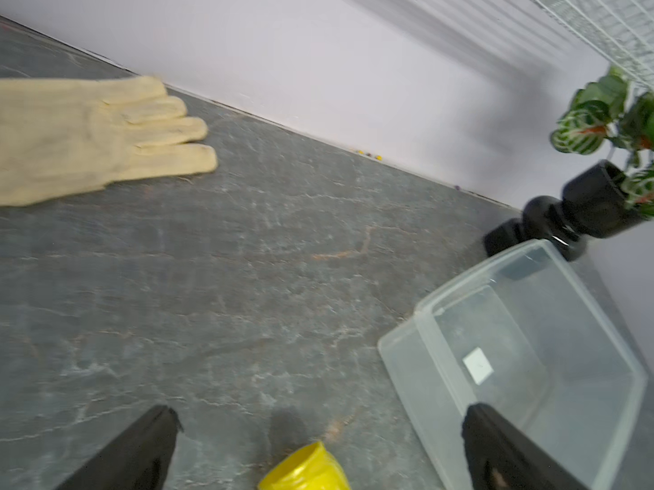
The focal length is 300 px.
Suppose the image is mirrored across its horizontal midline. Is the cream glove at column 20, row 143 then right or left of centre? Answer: Left.
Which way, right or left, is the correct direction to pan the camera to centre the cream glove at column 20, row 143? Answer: Left.
